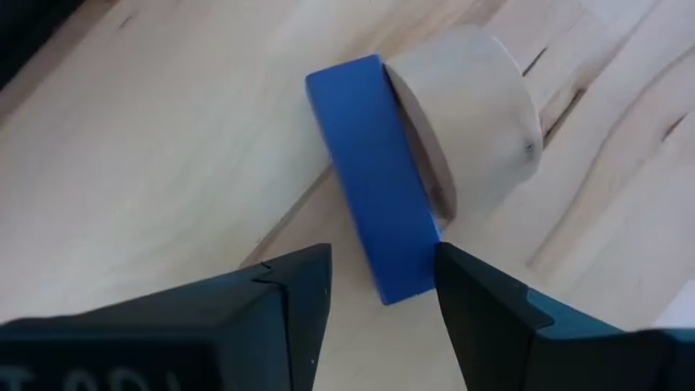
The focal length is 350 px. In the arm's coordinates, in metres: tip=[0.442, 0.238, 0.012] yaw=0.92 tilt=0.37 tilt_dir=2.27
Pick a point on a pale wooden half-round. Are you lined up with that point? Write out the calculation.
Pale wooden half-round: at (474, 109)
Going straight down, the gripper lands at: (383, 260)
Offset right in the image ≈ 0.021 m
Offset up in the image ≈ 0.043 m
Image right, in the arm's axes = (cos(yaw), sin(yaw)) = (cos(0.92), sin(0.92)) = (0.606, 0.796)
Image up, in the arm's axes = (-sin(yaw), cos(yaw)) = (-0.796, 0.606)
Move = offset right × image right + offset up × image up = 0.021 × (0.606, 0.796) + 0.043 × (-0.796, 0.606) = (-0.022, 0.043) m
New position = tip + move = (0.442, 0.238) + (-0.022, 0.043) = (0.420, 0.281) m
Length of the move = √((-0.022)² + 0.043²) = 0.048 m
Lined up (within 0.02 m)? 0.048 ≥ 0.02, so no
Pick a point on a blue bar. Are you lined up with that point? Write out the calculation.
Blue bar: at (375, 178)
Going straight down, the gripper lands at: (383, 260)
Offset right in the image ≈ -0.004 m
Offset up in the image ≈ 0.025 m
Image right, in the arm's axes = (cos(yaw), sin(yaw)) = (cos(0.92), sin(0.92)) = (0.606, 0.796)
Image up, in the arm's axes = (-sin(yaw), cos(yaw)) = (-0.796, 0.606)
Move = offset right × image right + offset up × image up = -0.004 × (0.606, 0.796) + 0.025 × (-0.796, 0.606) = (-0.022, 0.012) m
New position = tip + move = (0.442, 0.238) + (-0.022, 0.012) = (0.420, 0.250) m
Length of the move = √((-0.022)² + 0.012²) = 0.025 m
Lined up (within 0.02 m)? 0.025 ≥ 0.02, so no
